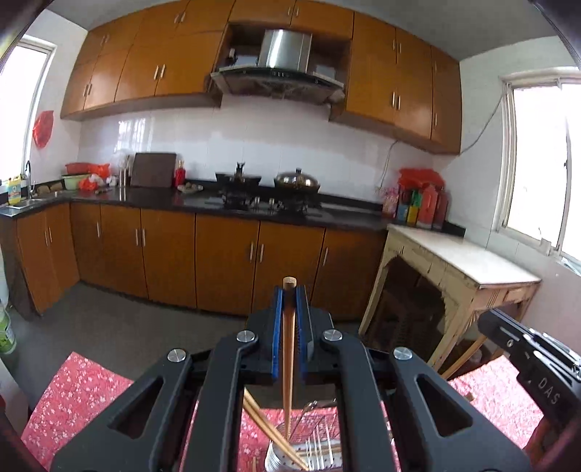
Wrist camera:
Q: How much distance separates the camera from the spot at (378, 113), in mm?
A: approximately 1273 millimetres
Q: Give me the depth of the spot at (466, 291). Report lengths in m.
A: approximately 0.596 metres
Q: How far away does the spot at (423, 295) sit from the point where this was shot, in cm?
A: approximately 116.2 centimetres
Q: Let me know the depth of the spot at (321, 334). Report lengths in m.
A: approximately 0.081 metres
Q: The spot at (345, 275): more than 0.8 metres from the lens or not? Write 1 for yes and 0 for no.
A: 1
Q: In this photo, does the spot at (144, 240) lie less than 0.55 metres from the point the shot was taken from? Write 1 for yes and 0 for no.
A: 0
